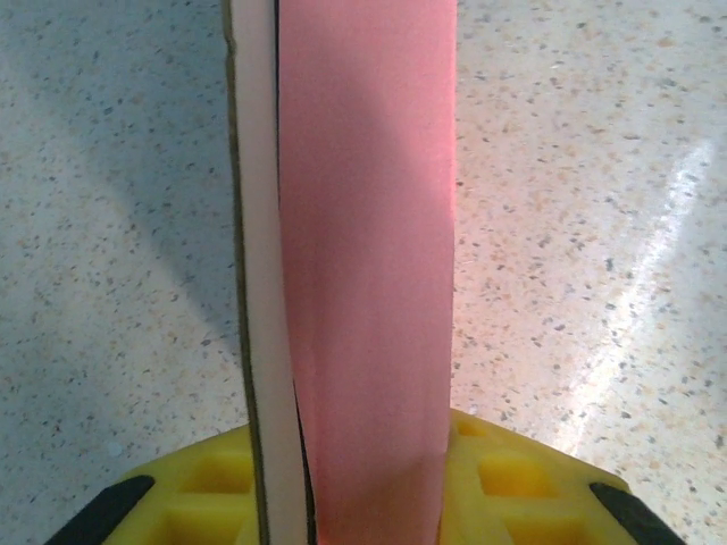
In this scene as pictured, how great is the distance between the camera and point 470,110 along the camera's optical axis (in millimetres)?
194

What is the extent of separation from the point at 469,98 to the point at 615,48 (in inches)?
2.50

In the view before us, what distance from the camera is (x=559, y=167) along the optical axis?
18.9 cm

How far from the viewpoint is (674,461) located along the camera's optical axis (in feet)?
0.605

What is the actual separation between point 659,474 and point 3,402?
1.025 ft

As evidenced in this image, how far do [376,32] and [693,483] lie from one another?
8.59 inches

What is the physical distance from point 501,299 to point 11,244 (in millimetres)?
242

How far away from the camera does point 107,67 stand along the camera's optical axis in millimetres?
215

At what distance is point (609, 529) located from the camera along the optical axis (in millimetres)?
53

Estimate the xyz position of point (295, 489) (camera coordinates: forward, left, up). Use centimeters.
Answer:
(7.0, 1.1, -3.5)

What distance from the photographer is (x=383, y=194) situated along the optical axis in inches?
2.81

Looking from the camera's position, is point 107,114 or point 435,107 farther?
point 107,114

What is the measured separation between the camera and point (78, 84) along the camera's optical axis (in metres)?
0.217

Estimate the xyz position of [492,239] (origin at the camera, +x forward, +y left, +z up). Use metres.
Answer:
(0.193, -0.056, 0.014)

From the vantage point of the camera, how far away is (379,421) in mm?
76

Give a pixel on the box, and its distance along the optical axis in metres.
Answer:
[369, 227], 0.072 metres

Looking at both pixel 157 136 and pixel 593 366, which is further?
pixel 157 136
